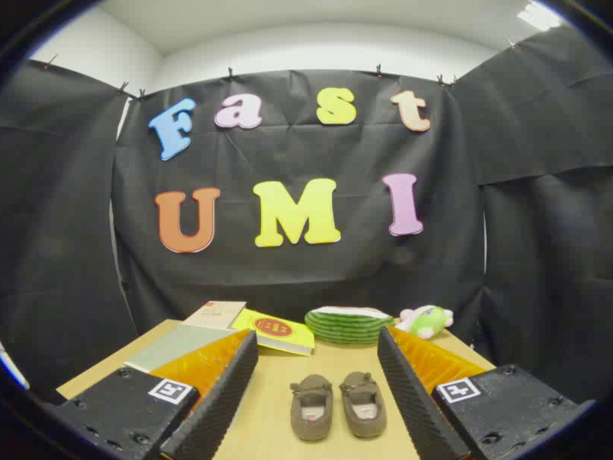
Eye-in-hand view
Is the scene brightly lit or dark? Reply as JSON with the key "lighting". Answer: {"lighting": "bright"}
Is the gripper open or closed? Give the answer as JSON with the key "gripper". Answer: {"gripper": "open"}
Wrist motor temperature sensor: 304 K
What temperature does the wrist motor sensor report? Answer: 304 K
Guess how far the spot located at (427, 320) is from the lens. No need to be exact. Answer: The spot located at (427, 320) sits about 62 cm away.
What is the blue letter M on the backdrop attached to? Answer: The letter M is yellow, not blue, and it is on the black fabric backdrop.
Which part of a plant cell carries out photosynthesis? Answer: The chloroplast
